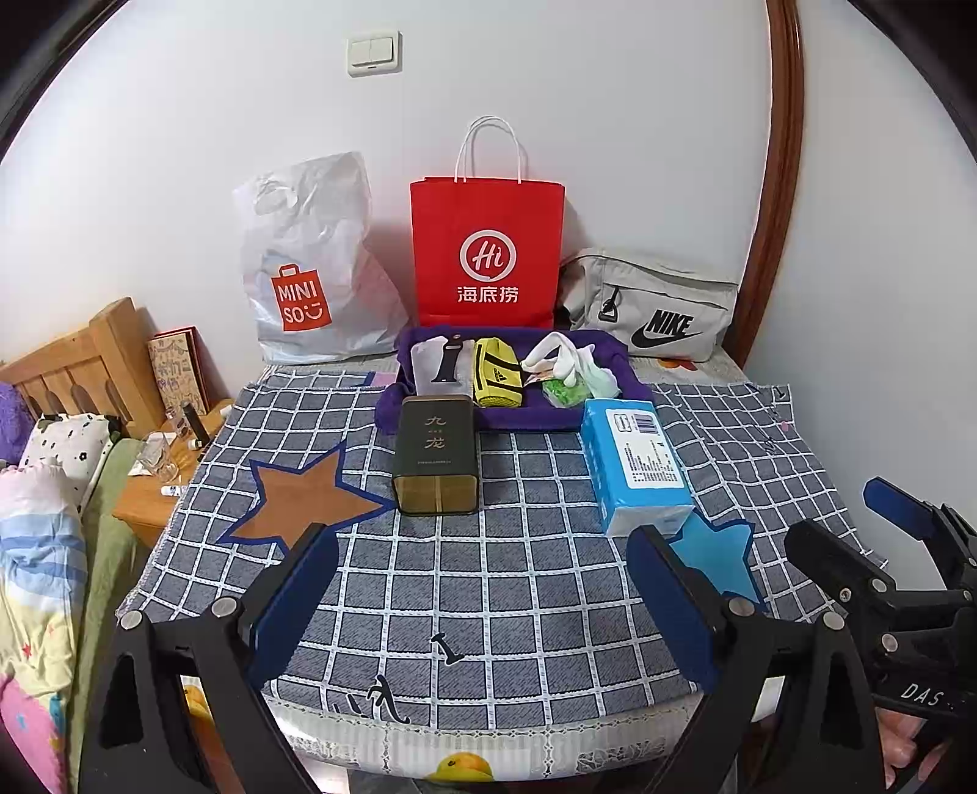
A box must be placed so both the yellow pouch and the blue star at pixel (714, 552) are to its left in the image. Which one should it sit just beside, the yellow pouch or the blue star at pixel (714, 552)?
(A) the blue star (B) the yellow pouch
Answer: (A) the blue star
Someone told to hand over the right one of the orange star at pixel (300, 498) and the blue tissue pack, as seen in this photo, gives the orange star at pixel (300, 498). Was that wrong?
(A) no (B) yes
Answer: (B) yes
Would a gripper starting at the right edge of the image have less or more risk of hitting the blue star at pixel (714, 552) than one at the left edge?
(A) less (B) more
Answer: (B) more
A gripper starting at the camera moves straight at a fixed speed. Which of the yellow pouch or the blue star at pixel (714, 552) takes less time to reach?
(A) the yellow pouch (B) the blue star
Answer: (B) the blue star
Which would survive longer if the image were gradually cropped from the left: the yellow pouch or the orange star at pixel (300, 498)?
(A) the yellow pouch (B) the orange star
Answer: (A) the yellow pouch
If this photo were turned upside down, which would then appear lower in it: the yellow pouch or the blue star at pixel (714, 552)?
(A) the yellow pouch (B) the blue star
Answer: (A) the yellow pouch
